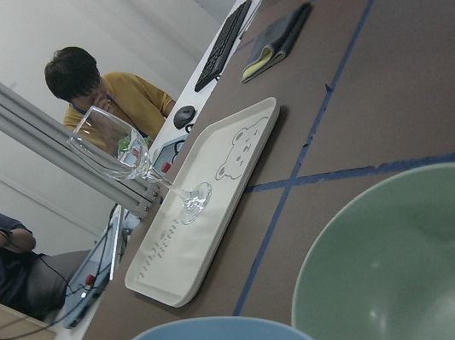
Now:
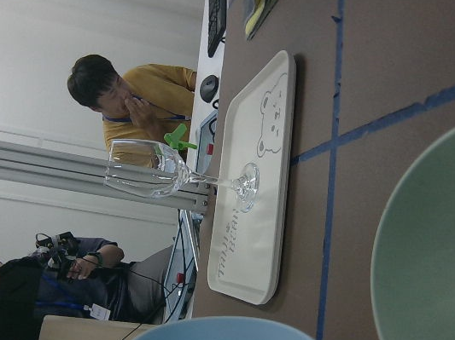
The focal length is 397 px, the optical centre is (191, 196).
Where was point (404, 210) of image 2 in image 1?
[343, 232]
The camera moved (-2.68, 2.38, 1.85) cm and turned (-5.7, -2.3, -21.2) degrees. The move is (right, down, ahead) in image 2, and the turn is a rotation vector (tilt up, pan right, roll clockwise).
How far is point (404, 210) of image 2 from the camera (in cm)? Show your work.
In image 1: (343, 232)
Lens distortion: small
Without the rotation = (343, 232) rotated by (5.7, 2.3, 21.2) degrees = (343, 249)
Shift in x = 343 - 404 = -61 px
Pixels from centre = 343 - 191 = 152 px
Depth = (focal length * move right - pixels from centre * move ahead) / shift = (397 * (-2.68) - 152 * 1.85) / (-61) = (-1063.96 - 281.2) / (-61) = -1345.16 / (-61) = 22.1 cm
